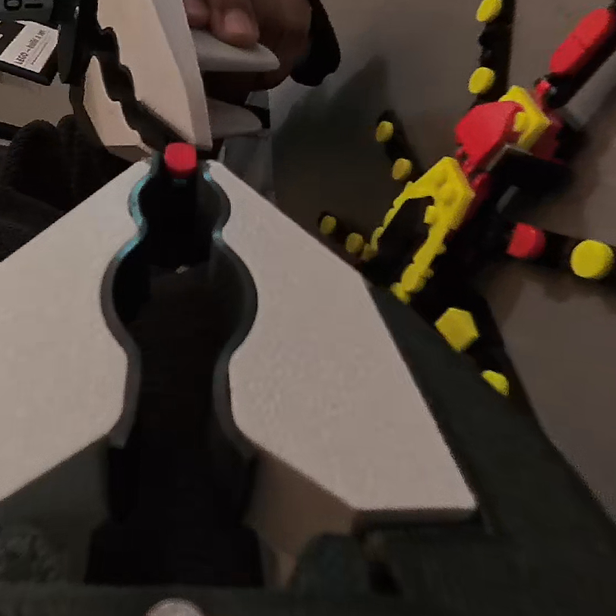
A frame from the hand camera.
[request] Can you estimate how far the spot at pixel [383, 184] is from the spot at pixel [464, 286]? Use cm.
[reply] 7.5 centimetres
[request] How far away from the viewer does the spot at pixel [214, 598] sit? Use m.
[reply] 0.056 metres
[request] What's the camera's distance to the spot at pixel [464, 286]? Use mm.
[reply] 186 millimetres
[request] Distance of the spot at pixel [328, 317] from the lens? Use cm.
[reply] 9.1 centimetres
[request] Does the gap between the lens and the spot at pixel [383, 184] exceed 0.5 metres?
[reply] nope
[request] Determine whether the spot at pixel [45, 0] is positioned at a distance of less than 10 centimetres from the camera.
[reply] nope
